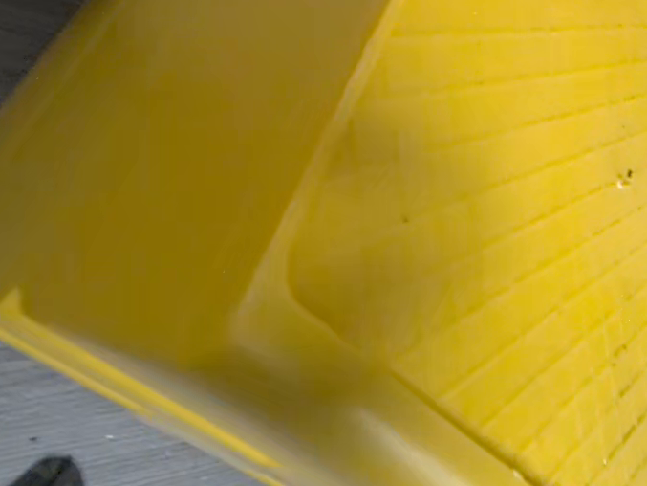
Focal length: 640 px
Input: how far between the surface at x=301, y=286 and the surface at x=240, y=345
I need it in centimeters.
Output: 1.2 centimeters
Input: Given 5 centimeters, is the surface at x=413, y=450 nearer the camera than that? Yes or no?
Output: No
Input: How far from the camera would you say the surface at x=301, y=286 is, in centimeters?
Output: 10.0 centimeters
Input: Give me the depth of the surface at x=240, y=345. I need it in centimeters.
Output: 9.4 centimeters
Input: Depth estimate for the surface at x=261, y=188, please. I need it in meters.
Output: 0.107 meters
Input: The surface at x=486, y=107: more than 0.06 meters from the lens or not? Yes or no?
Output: Yes
